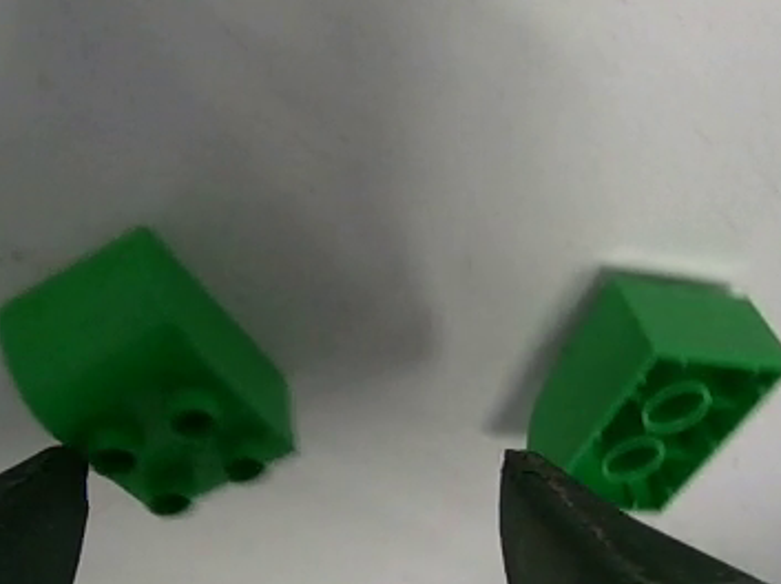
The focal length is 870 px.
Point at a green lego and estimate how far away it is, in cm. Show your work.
Position in the image: (131, 366)
Edges: (51, 277), (237, 481)
Span in pixels = √((237 − 51)² + (481 − 277)²) = 276 px
Physical span ≈ 4.9 cm
Depth = focal length × physical span ÷ span in pixels = 870 × 4.9 ÷ 276 = 15.4 cm
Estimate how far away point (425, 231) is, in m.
0.154
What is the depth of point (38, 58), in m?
0.121
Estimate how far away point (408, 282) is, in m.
0.162
